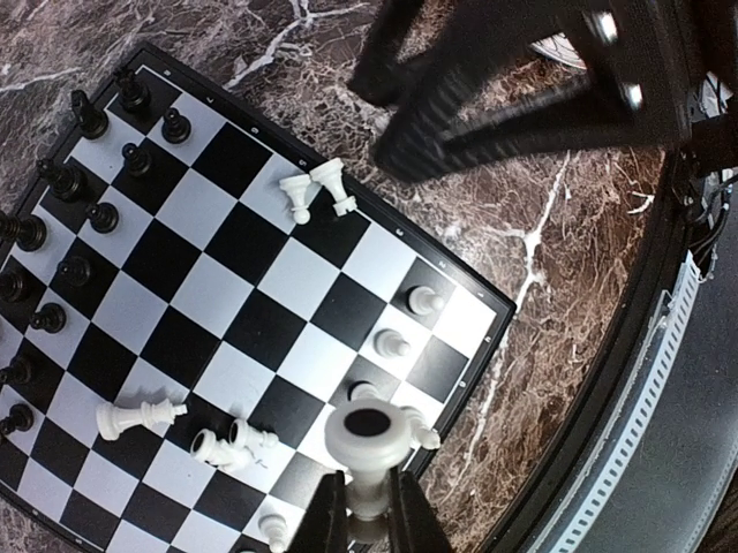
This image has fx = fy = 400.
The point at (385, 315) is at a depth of 21 centimetres.
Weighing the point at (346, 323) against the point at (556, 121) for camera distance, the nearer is the point at (556, 121).
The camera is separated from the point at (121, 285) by 17 centimetres.
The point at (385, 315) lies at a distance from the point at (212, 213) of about 11 centimetres.
